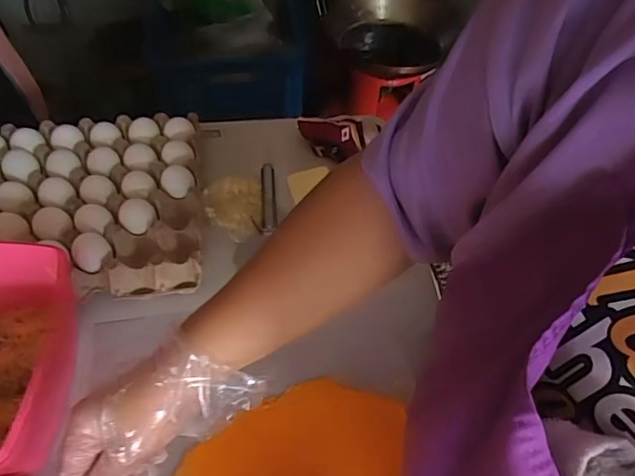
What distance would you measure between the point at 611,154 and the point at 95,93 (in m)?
1.640

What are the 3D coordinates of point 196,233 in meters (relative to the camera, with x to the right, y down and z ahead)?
(-0.145, -0.004, 0.603)

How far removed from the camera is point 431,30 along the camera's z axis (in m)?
1.288

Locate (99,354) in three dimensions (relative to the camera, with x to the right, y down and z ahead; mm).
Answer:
(-247, 133, 566)

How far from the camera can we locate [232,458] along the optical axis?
1.534 ft

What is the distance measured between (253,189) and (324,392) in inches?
11.87

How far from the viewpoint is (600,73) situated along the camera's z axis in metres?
0.175

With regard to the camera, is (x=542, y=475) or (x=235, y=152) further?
(x=235, y=152)

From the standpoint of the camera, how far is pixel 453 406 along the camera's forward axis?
0.215 m

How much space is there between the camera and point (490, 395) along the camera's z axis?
18.9cm

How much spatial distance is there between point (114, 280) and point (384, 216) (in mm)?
348

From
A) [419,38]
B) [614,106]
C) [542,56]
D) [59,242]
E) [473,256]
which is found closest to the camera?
[614,106]

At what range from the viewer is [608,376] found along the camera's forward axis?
16.8 centimetres

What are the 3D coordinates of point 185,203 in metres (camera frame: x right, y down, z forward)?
(-0.164, -0.042, 0.631)

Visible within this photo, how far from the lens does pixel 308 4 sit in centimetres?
130.4

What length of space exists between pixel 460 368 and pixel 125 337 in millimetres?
447

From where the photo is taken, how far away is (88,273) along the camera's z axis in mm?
569

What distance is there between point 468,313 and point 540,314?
0.179ft

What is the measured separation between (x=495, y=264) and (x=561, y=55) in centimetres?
8.8

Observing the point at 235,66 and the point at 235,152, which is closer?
the point at 235,152

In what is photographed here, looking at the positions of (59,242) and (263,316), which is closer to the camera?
(263,316)

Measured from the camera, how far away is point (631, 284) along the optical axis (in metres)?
0.168

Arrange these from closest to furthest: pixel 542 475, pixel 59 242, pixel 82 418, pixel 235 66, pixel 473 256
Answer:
pixel 542 475 < pixel 473 256 < pixel 82 418 < pixel 59 242 < pixel 235 66
